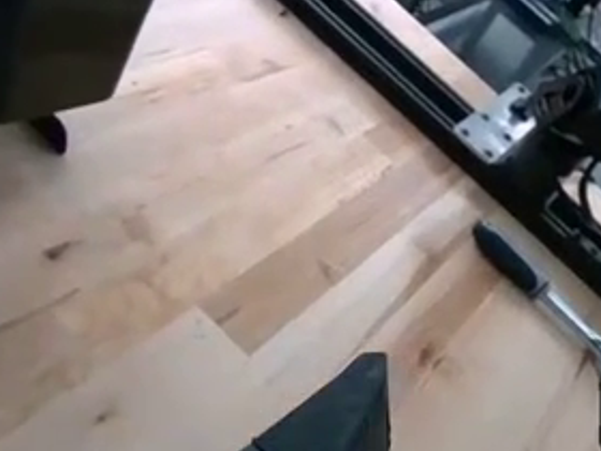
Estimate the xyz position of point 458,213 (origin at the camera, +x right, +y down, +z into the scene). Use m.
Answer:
(0.143, -0.011, 0.618)

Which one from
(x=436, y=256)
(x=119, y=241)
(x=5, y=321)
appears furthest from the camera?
(x=436, y=256)

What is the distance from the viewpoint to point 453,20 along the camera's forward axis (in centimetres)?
265.6

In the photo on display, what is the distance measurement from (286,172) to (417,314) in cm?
14.9

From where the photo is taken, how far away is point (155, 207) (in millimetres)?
477

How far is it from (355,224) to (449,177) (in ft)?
0.492

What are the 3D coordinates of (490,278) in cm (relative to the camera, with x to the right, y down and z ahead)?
(16.2, 4.5, 57.6)

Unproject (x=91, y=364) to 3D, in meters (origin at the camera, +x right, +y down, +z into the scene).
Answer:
(-0.107, 0.073, 0.386)

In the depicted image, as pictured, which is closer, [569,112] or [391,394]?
[391,394]

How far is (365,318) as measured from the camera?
1.599 feet

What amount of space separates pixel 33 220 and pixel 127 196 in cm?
6.1

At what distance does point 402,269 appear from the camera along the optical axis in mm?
537

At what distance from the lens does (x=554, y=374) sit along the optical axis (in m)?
0.532

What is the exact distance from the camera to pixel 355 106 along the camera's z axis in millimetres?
658

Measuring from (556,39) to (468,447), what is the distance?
114.63 inches

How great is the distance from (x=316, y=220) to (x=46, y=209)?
0.603 ft

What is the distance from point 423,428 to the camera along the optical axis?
17.46 inches

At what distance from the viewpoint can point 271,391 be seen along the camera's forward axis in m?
0.418

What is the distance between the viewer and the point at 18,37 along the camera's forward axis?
1.080 feet

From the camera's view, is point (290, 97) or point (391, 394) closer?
point (391, 394)

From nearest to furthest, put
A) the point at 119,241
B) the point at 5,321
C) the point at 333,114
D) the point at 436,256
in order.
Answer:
1. the point at 5,321
2. the point at 119,241
3. the point at 436,256
4. the point at 333,114

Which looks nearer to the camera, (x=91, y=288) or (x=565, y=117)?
(x=91, y=288)

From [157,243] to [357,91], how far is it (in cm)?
29.8
